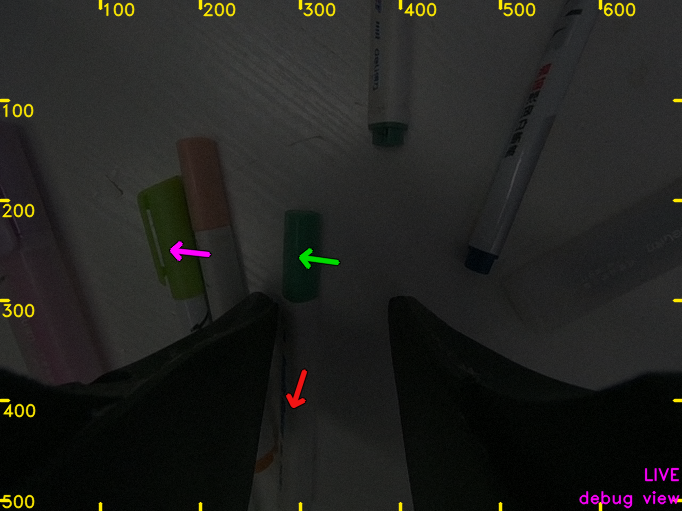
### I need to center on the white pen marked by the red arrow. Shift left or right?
left

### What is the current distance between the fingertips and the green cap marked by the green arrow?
about 2.2 cm

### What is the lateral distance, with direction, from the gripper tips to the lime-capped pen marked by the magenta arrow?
5.3 cm left

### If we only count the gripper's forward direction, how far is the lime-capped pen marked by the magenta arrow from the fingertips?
about 0.9 cm

